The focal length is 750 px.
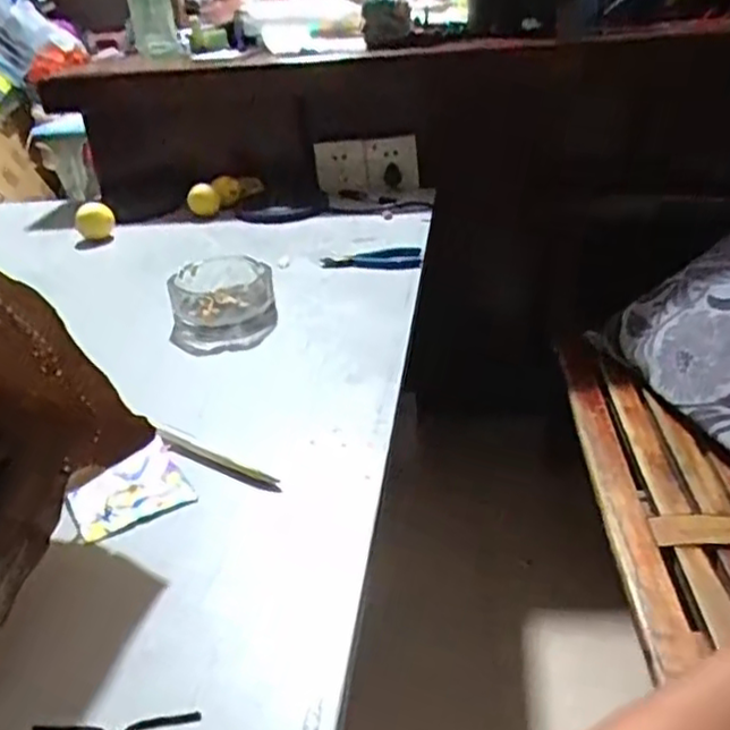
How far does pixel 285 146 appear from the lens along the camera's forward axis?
1.29m

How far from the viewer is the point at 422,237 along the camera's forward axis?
1.09m

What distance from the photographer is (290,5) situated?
4.996 ft

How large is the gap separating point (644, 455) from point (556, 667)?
1.289 feet

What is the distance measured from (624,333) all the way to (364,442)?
0.67 m

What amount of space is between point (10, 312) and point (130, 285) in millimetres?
593

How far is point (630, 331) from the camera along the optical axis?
1.12m

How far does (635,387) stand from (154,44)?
3.772 ft

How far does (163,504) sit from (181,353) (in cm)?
27.1

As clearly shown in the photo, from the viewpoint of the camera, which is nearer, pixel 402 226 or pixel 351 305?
pixel 351 305

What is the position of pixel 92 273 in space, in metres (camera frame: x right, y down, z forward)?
(-0.389, -0.130, 1.064)

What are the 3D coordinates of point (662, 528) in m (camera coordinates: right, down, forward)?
(0.339, 0.187, 0.850)

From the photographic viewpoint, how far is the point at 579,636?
111.9cm

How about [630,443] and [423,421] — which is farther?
[423,421]

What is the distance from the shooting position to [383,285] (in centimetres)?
91.0

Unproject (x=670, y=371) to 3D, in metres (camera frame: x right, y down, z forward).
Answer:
(0.427, 0.009, 1.042)

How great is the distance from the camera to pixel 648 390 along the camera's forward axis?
1059mm

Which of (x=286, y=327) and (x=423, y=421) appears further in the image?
(x=423, y=421)

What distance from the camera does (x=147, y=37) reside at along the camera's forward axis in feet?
5.00

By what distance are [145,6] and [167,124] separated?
348 mm

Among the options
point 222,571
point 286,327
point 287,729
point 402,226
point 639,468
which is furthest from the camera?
point 402,226

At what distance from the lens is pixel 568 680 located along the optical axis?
45.66 inches

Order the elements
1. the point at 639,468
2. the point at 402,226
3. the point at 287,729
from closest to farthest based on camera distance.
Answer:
the point at 287,729, the point at 639,468, the point at 402,226
